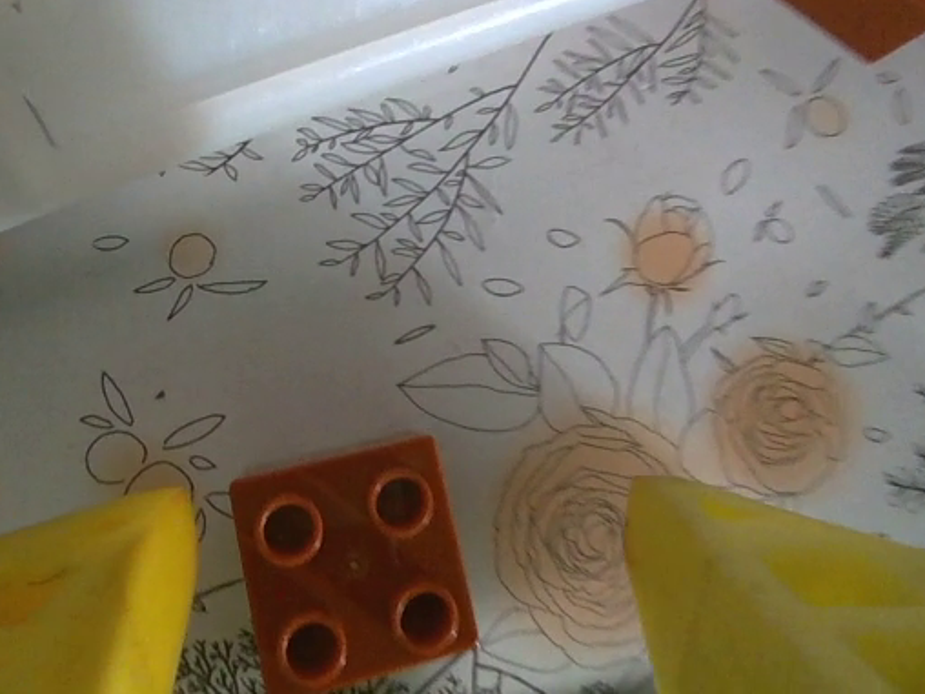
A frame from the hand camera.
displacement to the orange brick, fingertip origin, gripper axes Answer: Left 0.8 centimeters, down 1.1 centimeters and forward 0.2 centimeters.
